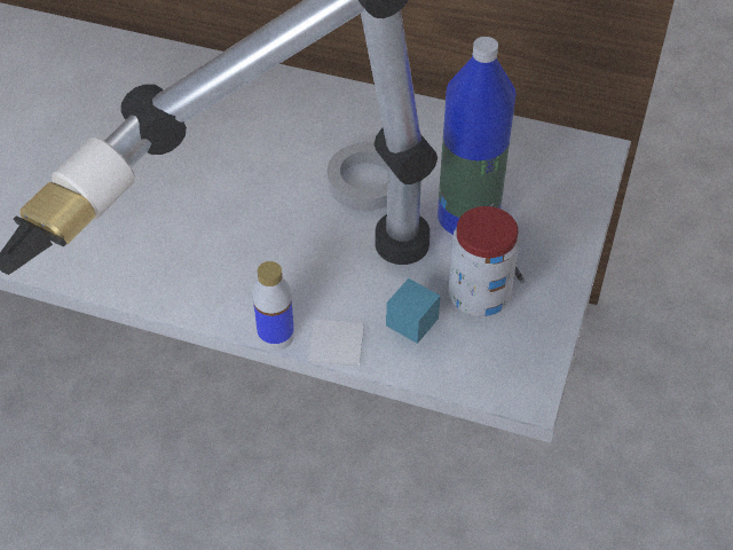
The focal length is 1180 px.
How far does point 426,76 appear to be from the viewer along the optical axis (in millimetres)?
2021

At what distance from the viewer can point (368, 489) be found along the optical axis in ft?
6.819

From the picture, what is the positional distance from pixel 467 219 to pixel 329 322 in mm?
230

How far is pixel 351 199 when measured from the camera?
167.0 centimetres

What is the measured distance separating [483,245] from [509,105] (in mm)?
179

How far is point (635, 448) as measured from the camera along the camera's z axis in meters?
2.132

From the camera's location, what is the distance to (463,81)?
4.800ft

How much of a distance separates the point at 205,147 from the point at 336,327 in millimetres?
393

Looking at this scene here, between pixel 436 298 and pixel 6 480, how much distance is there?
988mm

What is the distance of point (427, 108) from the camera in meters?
1.813

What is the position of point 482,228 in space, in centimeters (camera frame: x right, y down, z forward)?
(14.6, -5.8, 148.0)

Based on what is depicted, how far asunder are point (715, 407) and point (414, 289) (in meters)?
0.908

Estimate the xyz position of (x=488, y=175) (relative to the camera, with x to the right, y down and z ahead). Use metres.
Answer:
(0.161, -0.130, 1.554)

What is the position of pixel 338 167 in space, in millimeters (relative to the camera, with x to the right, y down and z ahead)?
(-41, -155, 1701)

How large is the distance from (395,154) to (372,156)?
262 mm

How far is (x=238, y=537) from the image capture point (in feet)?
6.627

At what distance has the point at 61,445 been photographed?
2.134 m

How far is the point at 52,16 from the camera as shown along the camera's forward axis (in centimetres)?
195.3
